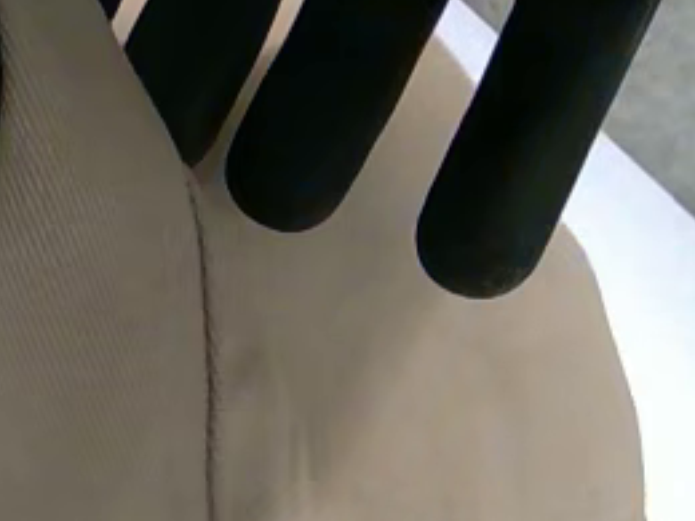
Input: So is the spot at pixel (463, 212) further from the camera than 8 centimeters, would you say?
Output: yep
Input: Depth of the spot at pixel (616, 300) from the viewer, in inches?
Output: 18
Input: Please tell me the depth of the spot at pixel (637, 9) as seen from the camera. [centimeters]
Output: 12
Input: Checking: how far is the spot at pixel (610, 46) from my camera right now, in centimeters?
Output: 12
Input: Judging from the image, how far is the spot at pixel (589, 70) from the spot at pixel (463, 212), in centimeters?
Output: 2
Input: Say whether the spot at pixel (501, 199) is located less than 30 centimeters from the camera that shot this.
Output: yep
